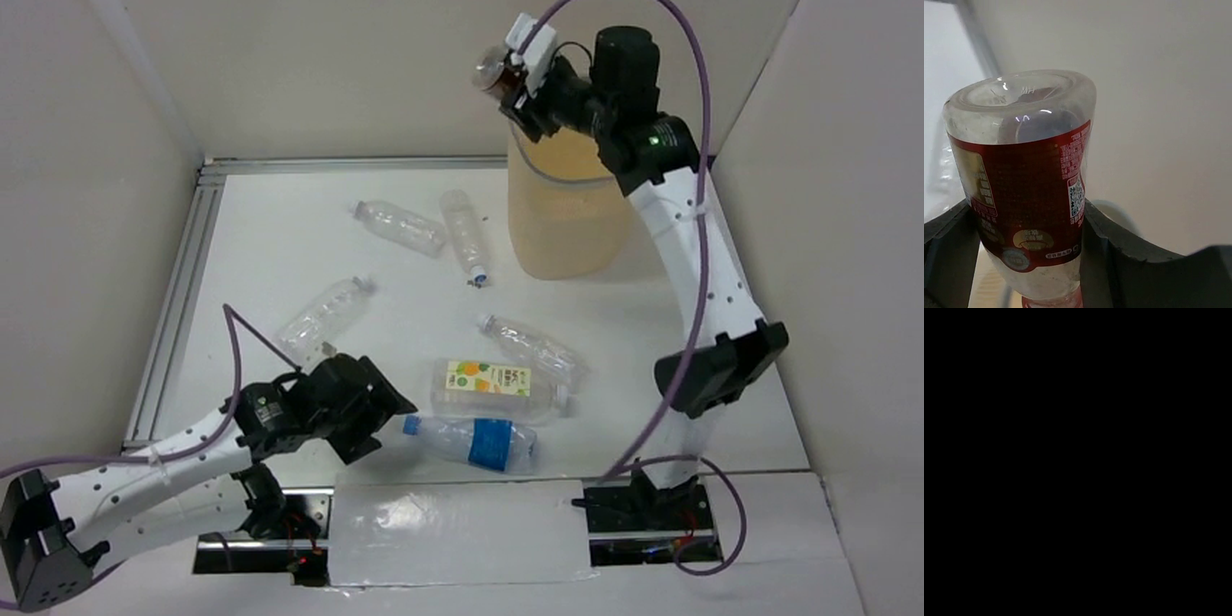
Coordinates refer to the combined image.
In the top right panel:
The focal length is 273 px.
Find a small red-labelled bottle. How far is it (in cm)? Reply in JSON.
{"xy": [1022, 188], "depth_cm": 9.4}
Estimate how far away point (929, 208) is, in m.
0.530
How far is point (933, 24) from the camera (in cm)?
69.0
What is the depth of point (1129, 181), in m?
0.519
